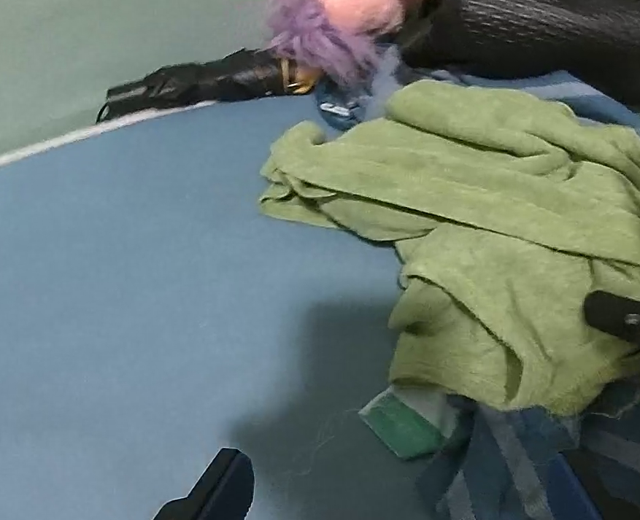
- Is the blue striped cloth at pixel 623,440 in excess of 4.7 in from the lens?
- Yes.
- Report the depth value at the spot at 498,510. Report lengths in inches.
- About 7.4 in.
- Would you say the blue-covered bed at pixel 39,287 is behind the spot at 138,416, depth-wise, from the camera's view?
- Yes.
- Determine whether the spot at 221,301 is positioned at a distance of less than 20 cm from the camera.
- No.
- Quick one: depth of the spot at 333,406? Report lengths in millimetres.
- About 252 mm.
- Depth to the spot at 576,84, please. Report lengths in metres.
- About 0.293 m.
